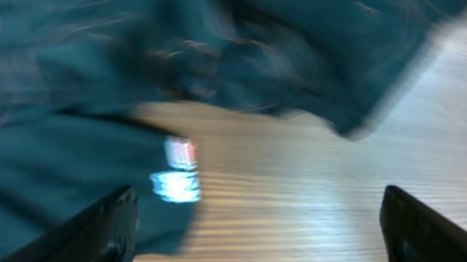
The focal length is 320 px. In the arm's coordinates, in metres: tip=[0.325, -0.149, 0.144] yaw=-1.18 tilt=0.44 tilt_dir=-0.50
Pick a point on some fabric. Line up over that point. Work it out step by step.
Fabric: pixel (30, 171)
Where the gripper would land: (190, 96)
Gap right in the picture ≈ -0.106 m
Gap up in the picture ≈ -0.045 m
Picture right, in the arm's axes = (cos(yaw), sin(yaw)) = (cos(-1.18), sin(-1.18)) = (0.381, -0.925)
Picture up, in the arm's axes = (-sin(yaw), cos(yaw)) = (0.925, 0.381)
Move = gap right * picture right + gap up * picture up = -0.106 * (0.381, -0.925) + (-0.045) * (0.925, 0.381) = (-0.082, 0.081) m
New position = tip + move = (0.325, -0.149) + (-0.082, 0.081) = (0.243, -0.068) m
Length of the move = sqrt((-0.082)^2 + 0.081^2) = 0.115 m
Already lined up (within 0.02 m)? 0.115 >= 0.02, so no
